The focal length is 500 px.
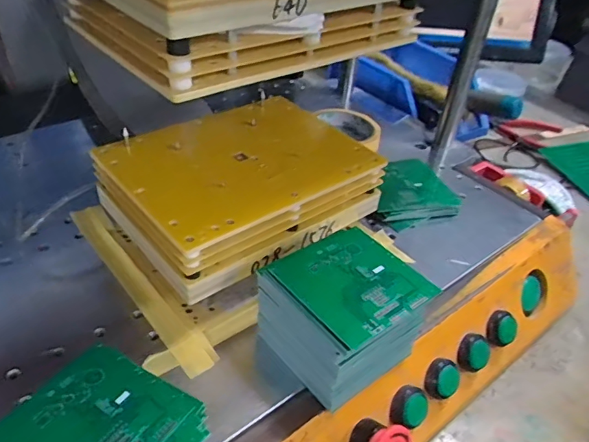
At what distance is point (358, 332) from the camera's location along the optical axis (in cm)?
30.1

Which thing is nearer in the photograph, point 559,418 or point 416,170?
point 559,418

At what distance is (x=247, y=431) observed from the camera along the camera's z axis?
0.321 meters

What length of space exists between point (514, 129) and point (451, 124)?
298 mm

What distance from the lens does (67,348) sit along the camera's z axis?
1.176 feet

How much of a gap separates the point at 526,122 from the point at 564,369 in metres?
0.522

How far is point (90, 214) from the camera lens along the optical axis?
474 millimetres

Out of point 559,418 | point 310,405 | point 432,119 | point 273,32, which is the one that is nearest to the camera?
point 273,32

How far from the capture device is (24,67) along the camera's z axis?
0.722m

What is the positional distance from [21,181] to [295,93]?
1.309 ft

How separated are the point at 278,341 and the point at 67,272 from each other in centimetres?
19.1

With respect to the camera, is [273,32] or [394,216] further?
[394,216]

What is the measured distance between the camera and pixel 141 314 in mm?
388

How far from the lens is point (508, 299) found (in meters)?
0.469

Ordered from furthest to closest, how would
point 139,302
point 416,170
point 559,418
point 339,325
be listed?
point 416,170, point 559,418, point 139,302, point 339,325

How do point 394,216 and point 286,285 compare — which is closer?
point 286,285

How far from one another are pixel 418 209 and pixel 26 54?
590 millimetres

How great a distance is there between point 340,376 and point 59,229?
294 mm

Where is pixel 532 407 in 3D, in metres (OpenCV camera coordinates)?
(0.210, 0.165, 0.445)

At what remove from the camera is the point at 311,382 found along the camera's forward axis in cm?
34.2

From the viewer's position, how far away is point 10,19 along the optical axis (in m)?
0.701

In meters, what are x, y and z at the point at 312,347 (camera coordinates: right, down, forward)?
(0.012, 0.081, 0.322)

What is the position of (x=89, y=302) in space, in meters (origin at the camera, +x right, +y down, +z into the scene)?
(-0.161, 0.064, 0.395)
